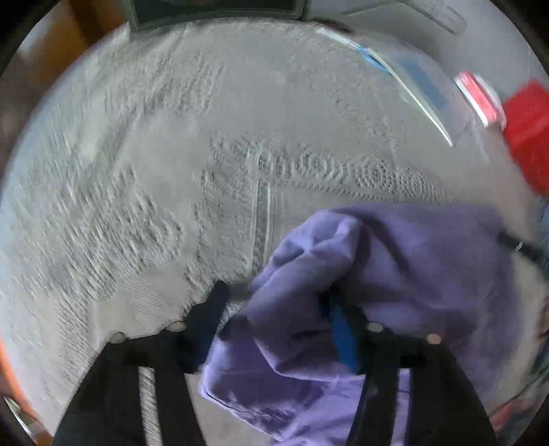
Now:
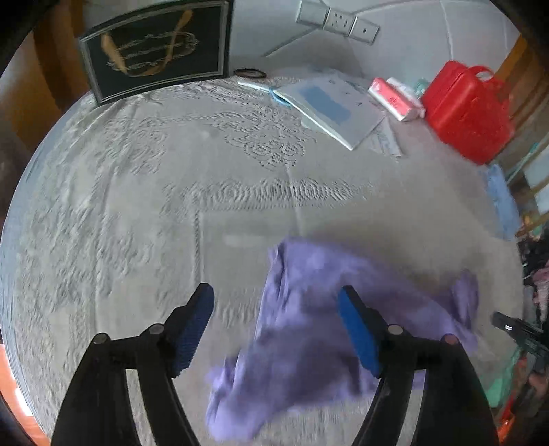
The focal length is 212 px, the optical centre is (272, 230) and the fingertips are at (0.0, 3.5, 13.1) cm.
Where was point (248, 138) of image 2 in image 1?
[342, 93]
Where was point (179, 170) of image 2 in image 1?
[238, 118]
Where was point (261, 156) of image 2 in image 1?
[358, 122]
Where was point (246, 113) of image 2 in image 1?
[335, 63]
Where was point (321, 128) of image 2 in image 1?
[422, 109]
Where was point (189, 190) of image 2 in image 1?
[253, 148]
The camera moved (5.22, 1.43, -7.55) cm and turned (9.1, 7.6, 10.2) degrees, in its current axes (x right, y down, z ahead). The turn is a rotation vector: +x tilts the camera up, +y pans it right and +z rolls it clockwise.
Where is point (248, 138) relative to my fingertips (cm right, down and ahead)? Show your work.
In image 1: (342, 93)
Lens distortion: too large to triangulate
Depth ~ 26.2 cm
Right of the camera ~ -3.2 cm
Down from the camera ~ -12.3 cm
From the fingertips = (right, down, depth) - fingertips = (-3.2, -12.3, 26.2) - (0.0, 3.5, 13.1) = (-3.2, -15.8, 13.1) cm
If I closed now, would that point be between the fingertips? no
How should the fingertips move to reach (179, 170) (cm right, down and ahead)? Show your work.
In image 1: (238, 118)
Lens distortion: too large to triangulate
Depth ~ 22.6 cm
Right of the camera ~ -11.0 cm
Down from the camera ~ -7.1 cm
From the fingertips = (right, down, depth) - fingertips = (-11.0, -7.1, 22.6) - (0.0, 3.5, 13.1) = (-11.0, -10.6, 9.5) cm
If I closed now, would that point be between the fingertips? no
